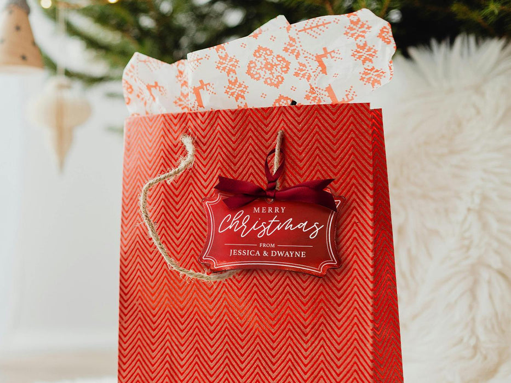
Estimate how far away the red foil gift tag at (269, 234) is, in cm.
36.7
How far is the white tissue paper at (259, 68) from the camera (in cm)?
39.8
